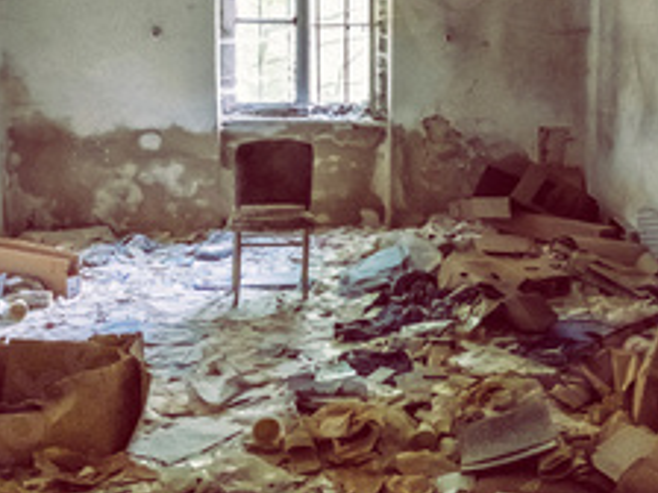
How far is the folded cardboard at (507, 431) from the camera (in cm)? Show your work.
Edge pixels: (458, 453), (554, 421)
Real size ≈ 33.5 cm
Size in the image = √((554 - 458)² + (453 - 421)²) = 101 px
Focal length ≈ 970 px
Distance = focal length · real size / size in the image = 970 · 33.5 / 101 = 321.7 cm
